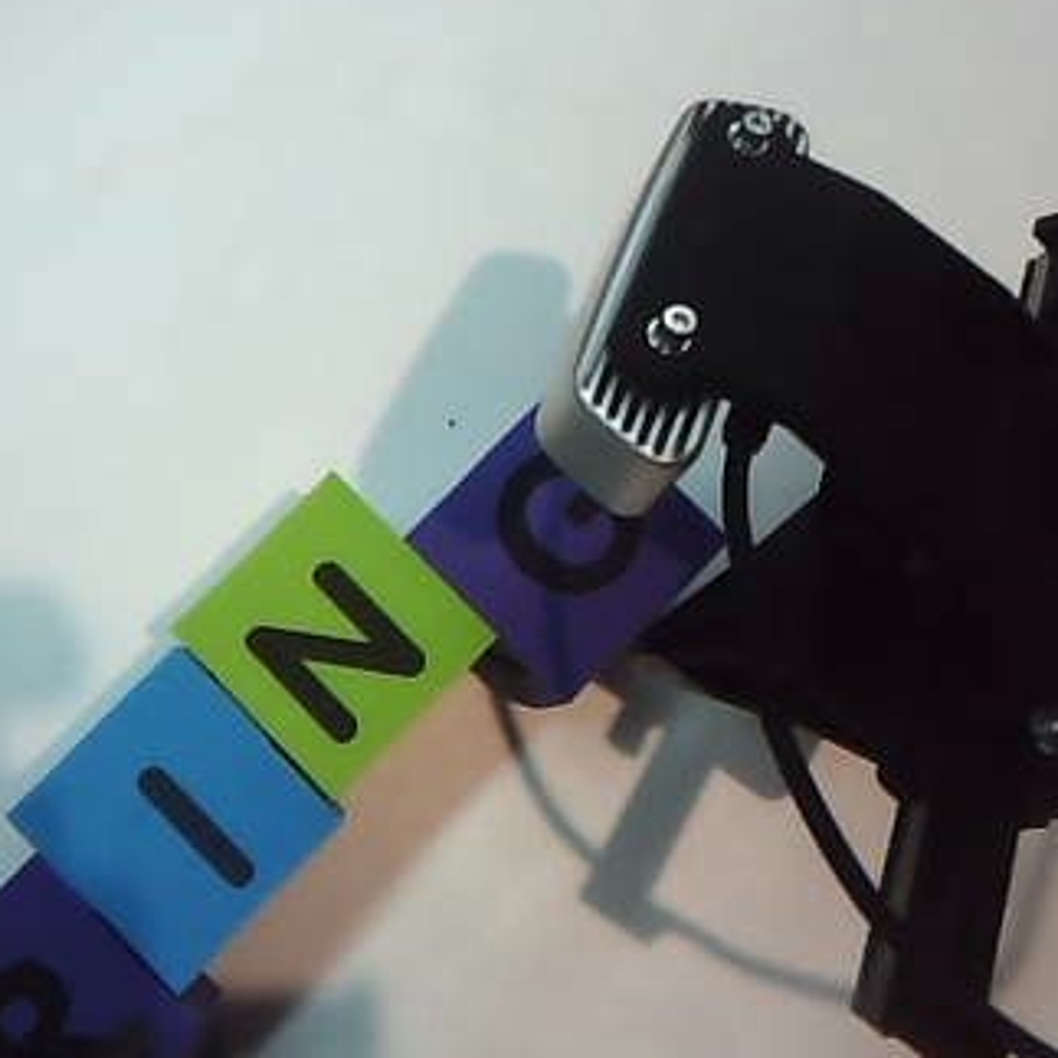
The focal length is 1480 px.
> If the camera were pointing due south, would the blue block near (171, 817) be west or east of the purple end block near (565, 578)?
east
> If the frame were rotated by one half-turn, where would the purple end block near (565, 578) sit relative to the blue block near (171, 817), left or right?
left
